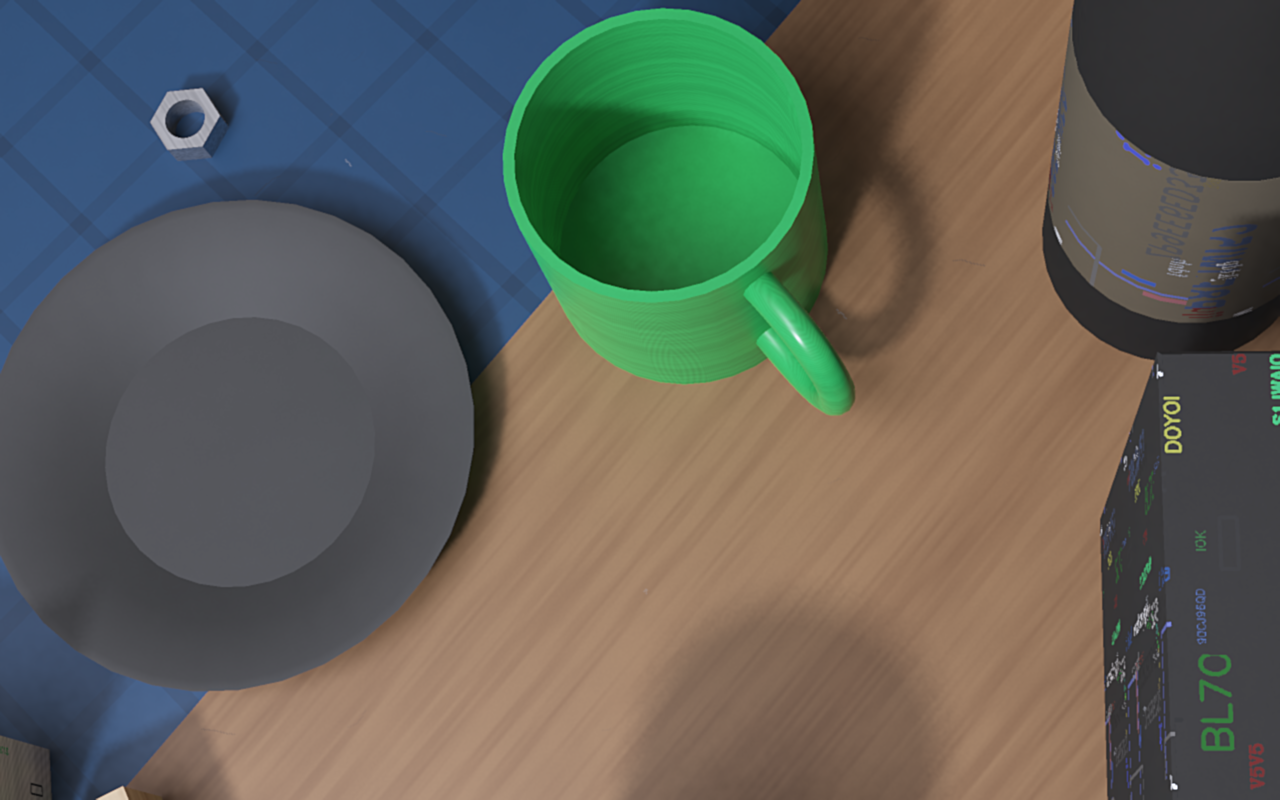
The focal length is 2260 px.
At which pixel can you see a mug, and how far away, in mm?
[677,202], 679 mm

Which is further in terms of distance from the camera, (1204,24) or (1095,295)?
(1095,295)

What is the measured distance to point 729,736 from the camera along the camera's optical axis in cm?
64.0

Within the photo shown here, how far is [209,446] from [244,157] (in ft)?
0.309

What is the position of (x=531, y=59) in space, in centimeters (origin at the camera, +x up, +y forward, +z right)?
(10.6, 70.2, -3.4)

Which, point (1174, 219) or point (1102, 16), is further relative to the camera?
point (1174, 219)

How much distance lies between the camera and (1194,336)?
626 millimetres

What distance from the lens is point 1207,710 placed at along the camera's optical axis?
455mm

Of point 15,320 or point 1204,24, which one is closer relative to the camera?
point 1204,24

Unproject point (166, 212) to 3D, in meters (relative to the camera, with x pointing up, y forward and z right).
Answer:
(0.058, 0.704, -0.147)

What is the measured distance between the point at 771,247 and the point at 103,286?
217mm

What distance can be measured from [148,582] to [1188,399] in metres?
0.328

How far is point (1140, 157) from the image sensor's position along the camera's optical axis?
0.516 meters

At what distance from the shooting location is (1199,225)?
539 millimetres

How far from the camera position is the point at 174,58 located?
71.7cm

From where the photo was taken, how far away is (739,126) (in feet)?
2.214

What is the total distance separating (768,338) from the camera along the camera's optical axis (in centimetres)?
64.3
